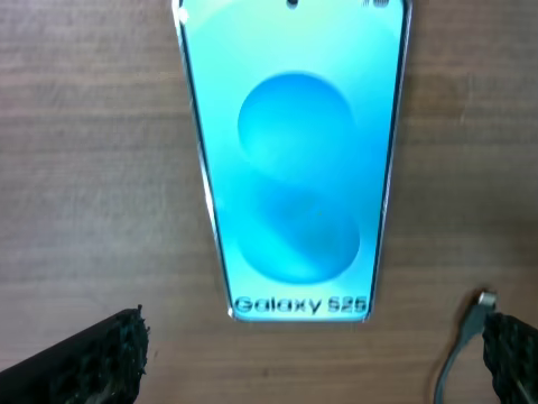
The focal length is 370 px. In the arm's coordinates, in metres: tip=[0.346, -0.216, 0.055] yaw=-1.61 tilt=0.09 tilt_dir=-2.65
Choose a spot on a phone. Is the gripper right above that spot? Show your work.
Phone: at (293, 62)
Spot straight below the gripper: (314, 212)
Gap right in the picture ~ -0.006 m
Gap up in the picture ~ 0.057 m
Picture right, in the arm's axes = (cos(yaw), sin(yaw)) = (cos(-1.61), sin(-1.61)) = (-0.039, -0.999)
Picture up, in the arm's axes = (-sin(yaw), cos(yaw)) = (0.999, -0.039)
Move = gap right * picture right + gap up * picture up = -0.006 * (-0.039, -0.999) + 0.057 * (0.999, -0.039) = (0.057, 0.004) m
New position = tip + move = (0.346, -0.216) + (0.057, 0.004) = (0.403, -0.212) m
Distance to move = sqrt(0.057**2 + 0.004**2) = 0.057 m
Lined up (within 0.02 m)? 0.057 >= 0.02, so no
